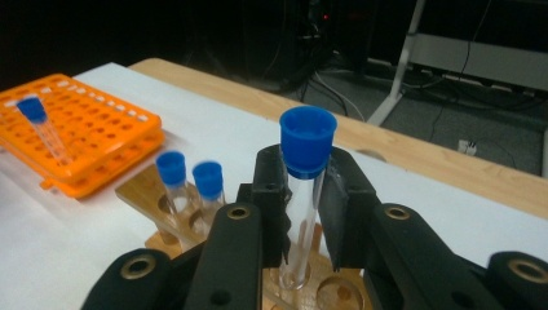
[request] Let me know the depth of the blue-capped test tube at 29,106. Give it in metres. A rough figure will do.
[reply] 0.23
[request] When you look at this photo, can you tell me which of the two, the blue cap at 306,122 or the orange rack at 109,132, is positioned farther away from the camera that took it?
[reply] orange rack
[request] Okay, and how long is the blue cap at 306,122 (metres)? A rough figure will do.
[reply] 0.02
